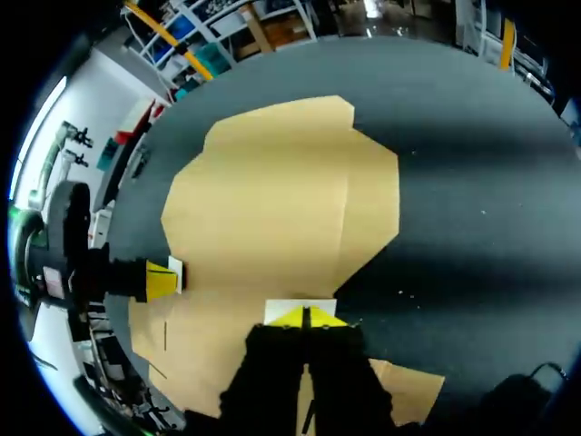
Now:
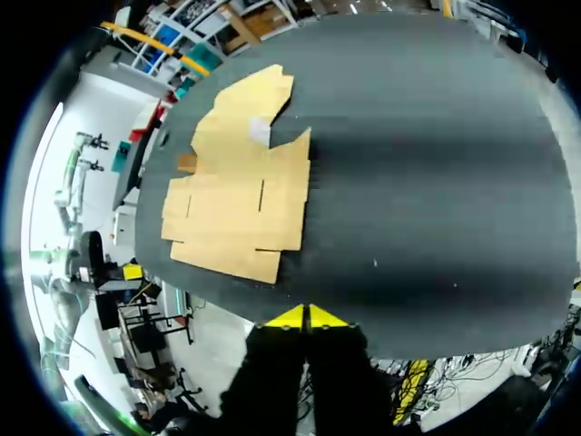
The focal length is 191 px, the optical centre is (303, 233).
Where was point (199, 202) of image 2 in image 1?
[183, 350]
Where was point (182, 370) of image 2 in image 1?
[151, 385]
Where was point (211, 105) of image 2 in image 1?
[199, 143]
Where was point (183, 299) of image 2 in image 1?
hidden
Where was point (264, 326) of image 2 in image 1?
on the gripper
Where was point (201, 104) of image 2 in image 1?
[188, 133]
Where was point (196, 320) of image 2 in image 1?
hidden
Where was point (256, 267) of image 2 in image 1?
out of view
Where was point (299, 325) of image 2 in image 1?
on the gripper
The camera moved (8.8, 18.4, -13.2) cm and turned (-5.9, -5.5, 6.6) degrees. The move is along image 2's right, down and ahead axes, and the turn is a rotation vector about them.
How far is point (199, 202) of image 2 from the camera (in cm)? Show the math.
In image 1: (183, 350)
Lens distortion: too large to triangulate
Estimated depth ≈ 30.8 cm
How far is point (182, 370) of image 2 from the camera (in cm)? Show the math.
In image 1: (151, 385)
Lens distortion: too large to triangulate
Estimated depth ≈ 172.9 cm
